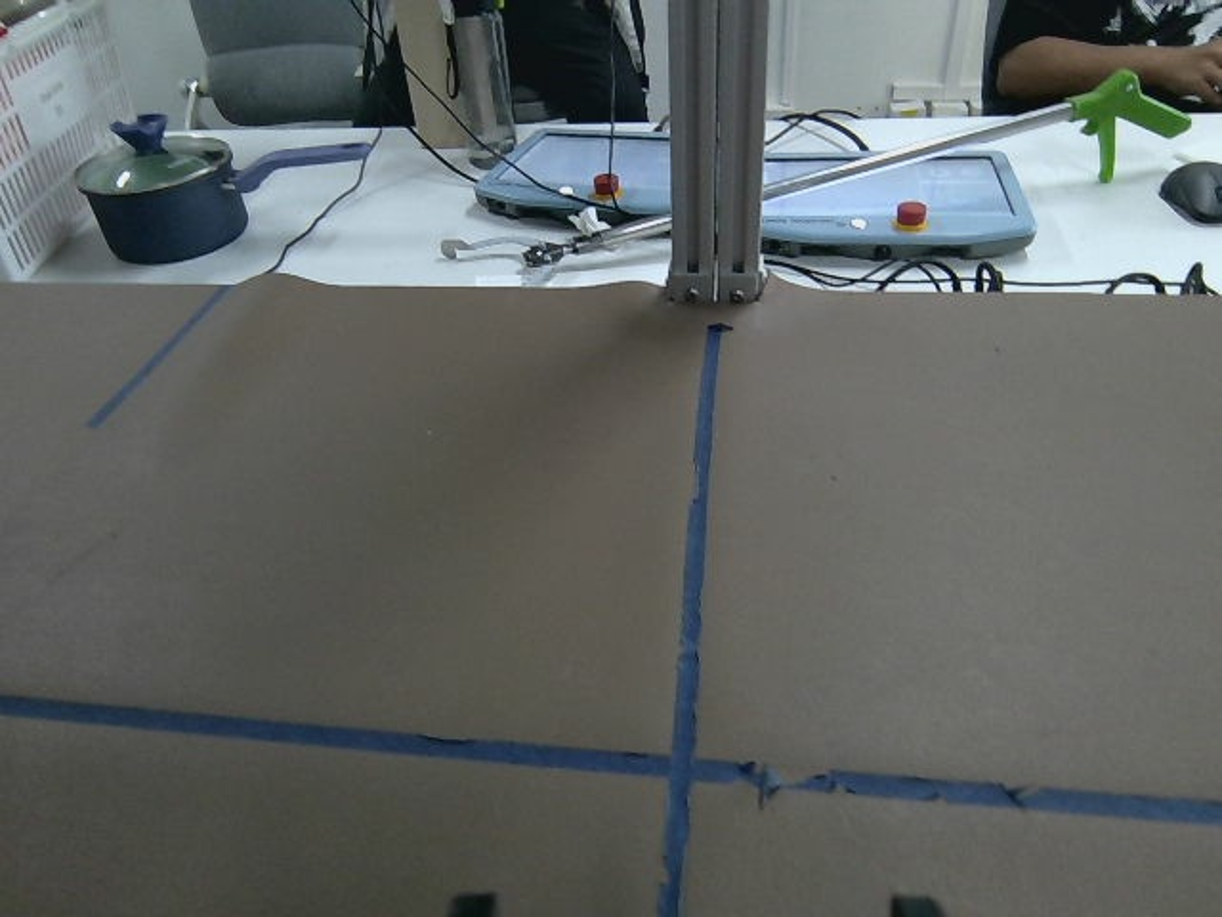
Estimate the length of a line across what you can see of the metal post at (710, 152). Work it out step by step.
True size ~ 5.9 cm
Opposite edges: (672, 152), (763, 153)
Size in pixels = sqrt((763 - 672)**2 + (153 - 152)**2) = 91 px
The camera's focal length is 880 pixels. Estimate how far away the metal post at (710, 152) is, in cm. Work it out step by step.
Depth = focal length * true size / size in pixels = 880 * 5.9 / 91 = 57.1 cm
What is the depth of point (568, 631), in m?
0.42
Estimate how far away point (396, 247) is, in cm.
100.5
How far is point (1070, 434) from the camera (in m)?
0.51
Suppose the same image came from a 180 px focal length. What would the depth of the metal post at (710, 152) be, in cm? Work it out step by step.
Depth = focal length * true size / size in pixels = 180 * 5.9 / 91 = 11.7 cm
